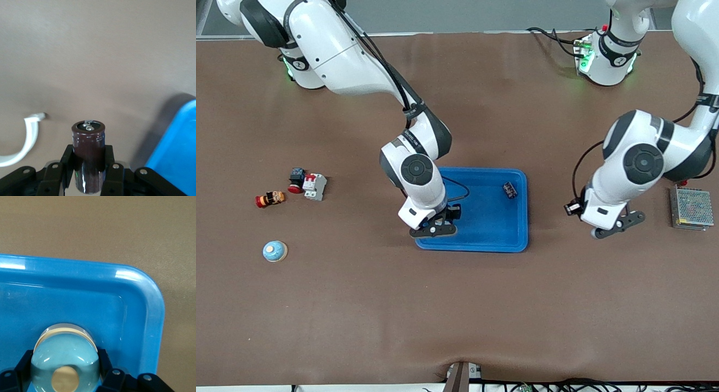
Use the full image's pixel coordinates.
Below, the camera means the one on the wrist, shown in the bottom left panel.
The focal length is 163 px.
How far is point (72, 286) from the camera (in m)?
0.148
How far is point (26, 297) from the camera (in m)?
0.157
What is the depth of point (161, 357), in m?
0.156
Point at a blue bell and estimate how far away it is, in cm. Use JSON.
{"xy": [66, 364], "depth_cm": 11.7}
